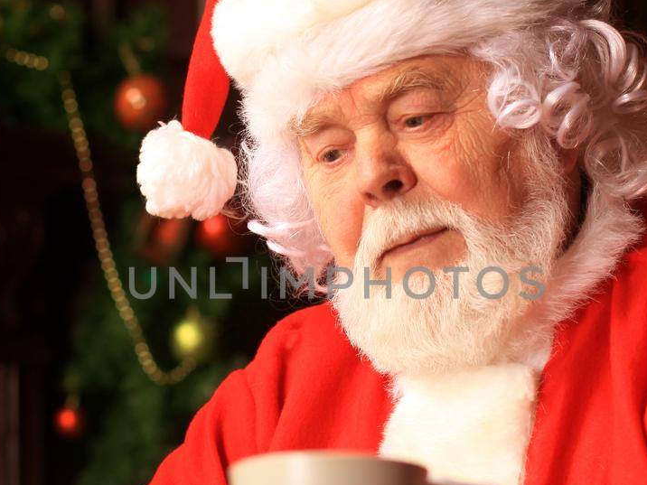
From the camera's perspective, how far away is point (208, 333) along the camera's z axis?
3521mm

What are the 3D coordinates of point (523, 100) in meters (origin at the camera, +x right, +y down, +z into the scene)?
(0.20, -0.14, 1.59)

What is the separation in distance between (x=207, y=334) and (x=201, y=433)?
5.65ft

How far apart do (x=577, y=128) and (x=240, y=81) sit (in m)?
0.41

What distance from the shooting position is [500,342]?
1.59 meters

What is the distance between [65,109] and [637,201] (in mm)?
2087

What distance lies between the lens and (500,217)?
1.60 meters

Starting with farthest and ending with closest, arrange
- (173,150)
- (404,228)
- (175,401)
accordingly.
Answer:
(175,401), (173,150), (404,228)

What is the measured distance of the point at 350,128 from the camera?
164 cm

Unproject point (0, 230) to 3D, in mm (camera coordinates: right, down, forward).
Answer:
(-718, -26, 3492)

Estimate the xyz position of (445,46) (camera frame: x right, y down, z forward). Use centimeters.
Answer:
(13, -20, 163)

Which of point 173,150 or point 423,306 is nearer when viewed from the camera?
point 423,306

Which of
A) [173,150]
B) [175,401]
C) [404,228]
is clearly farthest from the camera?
[175,401]

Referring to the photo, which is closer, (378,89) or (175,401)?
(378,89)

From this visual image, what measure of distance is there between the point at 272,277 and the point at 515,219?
199 centimetres

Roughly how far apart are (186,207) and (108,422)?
181 cm

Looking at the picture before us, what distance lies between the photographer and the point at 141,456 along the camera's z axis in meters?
3.52

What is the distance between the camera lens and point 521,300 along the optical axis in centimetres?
158

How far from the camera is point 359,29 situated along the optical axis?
5.29 feet

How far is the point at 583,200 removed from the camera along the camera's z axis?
172cm

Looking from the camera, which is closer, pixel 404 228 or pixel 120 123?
pixel 404 228

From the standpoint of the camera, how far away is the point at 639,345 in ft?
4.81

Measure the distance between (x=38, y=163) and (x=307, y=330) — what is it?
179cm
